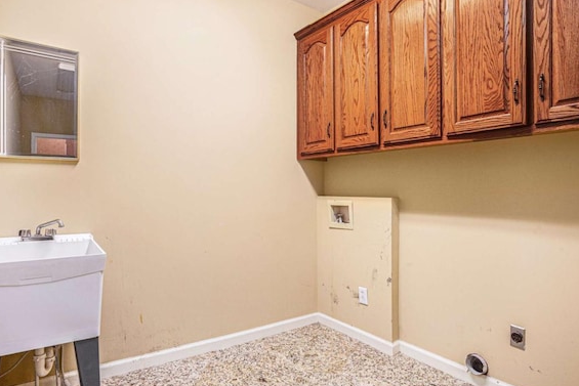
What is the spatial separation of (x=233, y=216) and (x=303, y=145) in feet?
2.49

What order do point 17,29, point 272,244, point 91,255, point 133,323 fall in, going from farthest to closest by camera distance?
1. point 272,244
2. point 133,323
3. point 17,29
4. point 91,255

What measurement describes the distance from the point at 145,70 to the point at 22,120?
683mm

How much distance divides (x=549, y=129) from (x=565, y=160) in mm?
306

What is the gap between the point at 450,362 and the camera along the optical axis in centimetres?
198

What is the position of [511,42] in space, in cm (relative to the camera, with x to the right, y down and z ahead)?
(91, -62, 147)

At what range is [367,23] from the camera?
83.0 inches

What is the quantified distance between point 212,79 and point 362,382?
202cm

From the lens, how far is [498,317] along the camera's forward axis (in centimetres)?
181

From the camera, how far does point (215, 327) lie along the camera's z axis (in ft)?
7.41

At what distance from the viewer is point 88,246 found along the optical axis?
64.3 inches

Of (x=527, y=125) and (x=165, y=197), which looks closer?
(x=527, y=125)

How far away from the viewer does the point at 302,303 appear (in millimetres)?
2691

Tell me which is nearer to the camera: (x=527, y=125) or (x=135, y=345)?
(x=527, y=125)

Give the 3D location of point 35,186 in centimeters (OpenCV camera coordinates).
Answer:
(-127, -3, 169)

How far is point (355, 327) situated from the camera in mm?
2456

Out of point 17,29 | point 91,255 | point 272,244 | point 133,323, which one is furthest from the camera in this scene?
point 272,244

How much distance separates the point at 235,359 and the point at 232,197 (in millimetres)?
1033

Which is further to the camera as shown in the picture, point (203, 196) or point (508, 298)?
point (203, 196)

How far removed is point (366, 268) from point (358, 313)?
13.3 inches

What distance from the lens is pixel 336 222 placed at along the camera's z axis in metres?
2.63

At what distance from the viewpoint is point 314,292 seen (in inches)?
109

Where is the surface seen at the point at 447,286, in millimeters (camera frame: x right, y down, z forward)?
(910, 541, 2029)
